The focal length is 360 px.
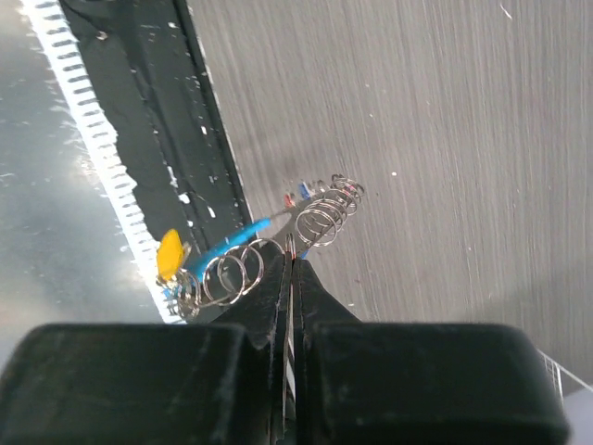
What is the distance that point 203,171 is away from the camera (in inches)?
15.87

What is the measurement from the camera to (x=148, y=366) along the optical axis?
1.25 inches

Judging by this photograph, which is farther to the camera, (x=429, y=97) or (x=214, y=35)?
(x=429, y=97)

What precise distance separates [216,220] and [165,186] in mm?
67

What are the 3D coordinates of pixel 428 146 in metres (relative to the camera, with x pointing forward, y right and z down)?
(0.464, 0.167, -0.096)

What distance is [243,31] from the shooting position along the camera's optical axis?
377 mm

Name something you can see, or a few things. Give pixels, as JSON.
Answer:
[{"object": "light-blue band", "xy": [233, 243]}, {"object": "keyring", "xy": [320, 222]}, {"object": "yellow tag", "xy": [169, 255]}]

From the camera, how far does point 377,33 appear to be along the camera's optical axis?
1.349 feet

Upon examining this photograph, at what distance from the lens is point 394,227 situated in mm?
483

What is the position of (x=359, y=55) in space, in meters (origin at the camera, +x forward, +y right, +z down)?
(0.413, 0.070, -0.191)

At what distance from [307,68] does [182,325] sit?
1.348 ft

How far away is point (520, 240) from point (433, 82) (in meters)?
0.28

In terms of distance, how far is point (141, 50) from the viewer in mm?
356

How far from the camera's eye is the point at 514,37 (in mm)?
454

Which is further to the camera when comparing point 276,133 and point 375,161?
point 375,161

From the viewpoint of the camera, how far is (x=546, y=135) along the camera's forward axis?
50.4cm

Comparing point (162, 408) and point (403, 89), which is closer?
point (162, 408)

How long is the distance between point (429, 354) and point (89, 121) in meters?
0.41
